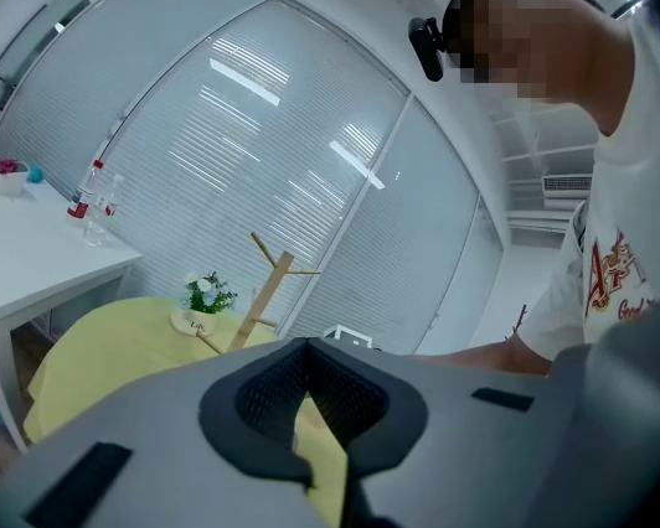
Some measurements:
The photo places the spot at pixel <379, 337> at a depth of 1130 mm.
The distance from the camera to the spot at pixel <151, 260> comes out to 549 mm.
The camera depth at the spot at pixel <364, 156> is 874 mm.
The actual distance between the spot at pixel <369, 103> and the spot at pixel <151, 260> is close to 1322 mm.
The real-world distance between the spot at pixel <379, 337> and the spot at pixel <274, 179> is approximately 1058 mm.
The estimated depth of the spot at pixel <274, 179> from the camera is 709 mm.
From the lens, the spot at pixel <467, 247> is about 1445 mm away.
